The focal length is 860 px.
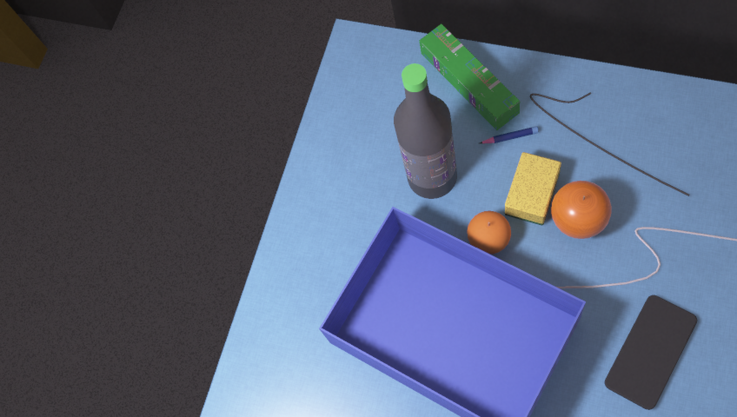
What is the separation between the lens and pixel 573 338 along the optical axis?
1197 millimetres

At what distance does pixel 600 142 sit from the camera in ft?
4.27

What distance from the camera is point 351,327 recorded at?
1244 millimetres

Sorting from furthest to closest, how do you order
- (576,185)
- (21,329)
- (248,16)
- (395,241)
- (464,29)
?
(248,16) > (21,329) > (464,29) > (395,241) > (576,185)

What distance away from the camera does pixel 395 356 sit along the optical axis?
4.002 feet

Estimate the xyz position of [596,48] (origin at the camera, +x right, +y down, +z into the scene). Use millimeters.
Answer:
(466, -328, 1767)

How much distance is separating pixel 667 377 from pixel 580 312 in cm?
15.5

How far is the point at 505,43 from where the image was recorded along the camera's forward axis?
1.84 meters

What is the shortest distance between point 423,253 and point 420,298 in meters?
0.07

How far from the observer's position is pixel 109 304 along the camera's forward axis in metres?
2.19

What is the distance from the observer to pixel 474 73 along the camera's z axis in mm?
1328

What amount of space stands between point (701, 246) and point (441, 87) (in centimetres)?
45.8

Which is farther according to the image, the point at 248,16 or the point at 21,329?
the point at 248,16

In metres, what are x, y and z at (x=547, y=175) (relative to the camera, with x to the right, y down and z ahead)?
(0.260, -0.047, 1.252)

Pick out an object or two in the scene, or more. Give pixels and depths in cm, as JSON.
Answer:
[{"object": "sponge", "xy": [532, 188], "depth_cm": 124.8}, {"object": "marker", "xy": [512, 135], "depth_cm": 131.4}]

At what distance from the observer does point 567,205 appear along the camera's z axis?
3.921ft

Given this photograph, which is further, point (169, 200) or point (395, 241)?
point (169, 200)

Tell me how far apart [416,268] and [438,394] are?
216mm
